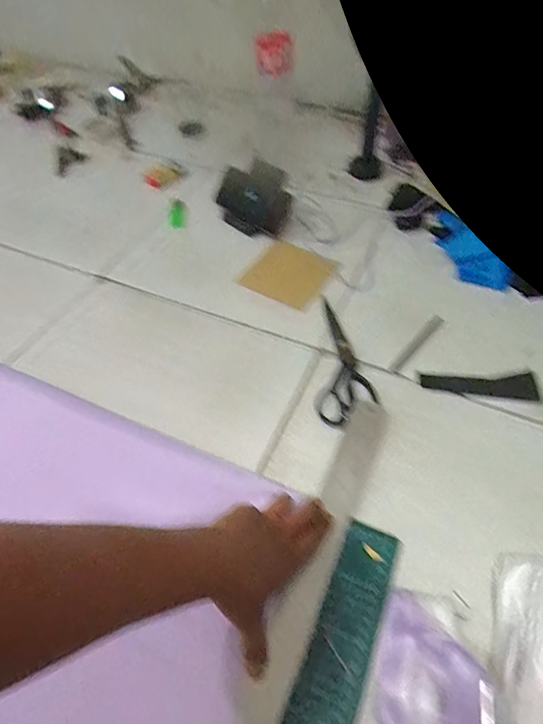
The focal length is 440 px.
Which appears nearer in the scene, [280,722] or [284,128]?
[280,722]

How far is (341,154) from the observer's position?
3.489ft

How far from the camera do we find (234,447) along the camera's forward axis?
56.3 cm

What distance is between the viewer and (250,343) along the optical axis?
26.43 inches

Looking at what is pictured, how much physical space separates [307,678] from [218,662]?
8.2 cm

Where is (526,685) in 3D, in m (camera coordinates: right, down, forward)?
(0.211, 0.267, 0.362)

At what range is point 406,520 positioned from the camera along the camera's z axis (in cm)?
48.5

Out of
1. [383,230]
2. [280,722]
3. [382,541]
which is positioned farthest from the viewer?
[383,230]

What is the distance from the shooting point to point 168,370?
68.5 centimetres

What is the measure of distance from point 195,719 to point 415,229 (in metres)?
0.797

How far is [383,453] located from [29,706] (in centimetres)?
41.9

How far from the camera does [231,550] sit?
373mm

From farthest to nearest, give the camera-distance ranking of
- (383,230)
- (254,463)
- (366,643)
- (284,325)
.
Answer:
1. (383,230)
2. (284,325)
3. (254,463)
4. (366,643)

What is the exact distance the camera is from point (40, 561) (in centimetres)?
23.8

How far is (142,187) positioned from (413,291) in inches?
24.60

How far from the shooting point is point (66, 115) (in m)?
1.145

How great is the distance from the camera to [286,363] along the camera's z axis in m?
0.639

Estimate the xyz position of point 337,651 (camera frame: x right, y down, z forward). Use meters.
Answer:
(0.062, 0.270, 0.409)

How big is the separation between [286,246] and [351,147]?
17.91 inches

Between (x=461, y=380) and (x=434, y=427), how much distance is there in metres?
0.092

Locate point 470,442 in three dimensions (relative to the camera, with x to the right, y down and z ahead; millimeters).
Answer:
(248, 101, 546)

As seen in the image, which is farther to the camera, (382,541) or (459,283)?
(459,283)
